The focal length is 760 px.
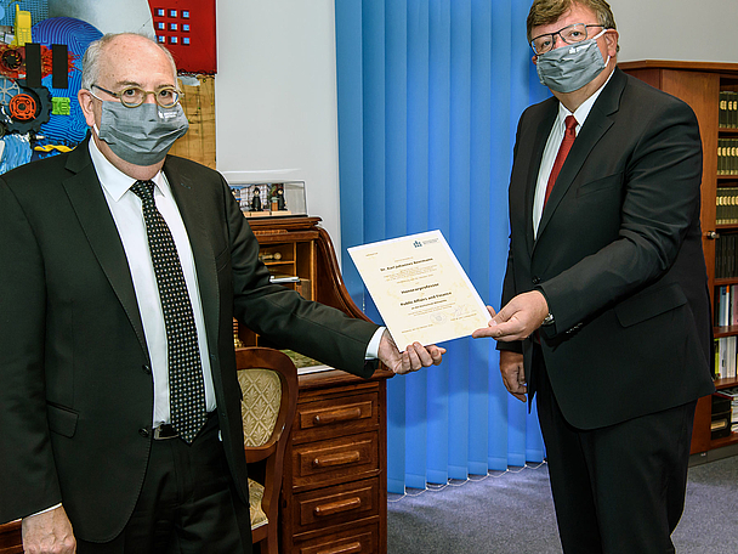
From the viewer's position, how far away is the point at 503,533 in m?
3.27

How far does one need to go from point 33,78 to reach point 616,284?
7.07ft

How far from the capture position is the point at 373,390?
9.02ft

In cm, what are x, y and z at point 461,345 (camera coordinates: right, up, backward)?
(46, -34, -383)

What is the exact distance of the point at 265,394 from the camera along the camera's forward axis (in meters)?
2.24

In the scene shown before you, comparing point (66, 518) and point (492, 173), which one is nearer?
point (66, 518)

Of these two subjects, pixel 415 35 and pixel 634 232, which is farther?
pixel 415 35

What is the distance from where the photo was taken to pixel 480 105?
377 centimetres

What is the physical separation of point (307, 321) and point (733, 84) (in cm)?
351

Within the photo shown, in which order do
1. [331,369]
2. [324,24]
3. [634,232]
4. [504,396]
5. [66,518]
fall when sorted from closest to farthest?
1. [66,518]
2. [634,232]
3. [331,369]
4. [324,24]
5. [504,396]

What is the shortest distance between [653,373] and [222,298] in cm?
101

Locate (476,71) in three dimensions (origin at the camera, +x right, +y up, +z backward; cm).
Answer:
(53, 101, -375)

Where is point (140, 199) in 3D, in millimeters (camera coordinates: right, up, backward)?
(-470, 158, -1558)

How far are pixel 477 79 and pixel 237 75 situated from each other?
4.04 ft

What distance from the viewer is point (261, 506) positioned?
2355mm

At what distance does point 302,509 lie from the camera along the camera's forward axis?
8.67ft

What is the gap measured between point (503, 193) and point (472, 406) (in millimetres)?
1090

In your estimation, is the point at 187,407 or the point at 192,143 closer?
the point at 187,407

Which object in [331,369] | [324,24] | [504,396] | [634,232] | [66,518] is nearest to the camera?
[66,518]

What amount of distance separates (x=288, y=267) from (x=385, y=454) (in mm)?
812

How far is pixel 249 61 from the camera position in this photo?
126 inches

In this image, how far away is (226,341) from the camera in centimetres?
159

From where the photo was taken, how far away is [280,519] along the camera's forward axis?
2654 millimetres
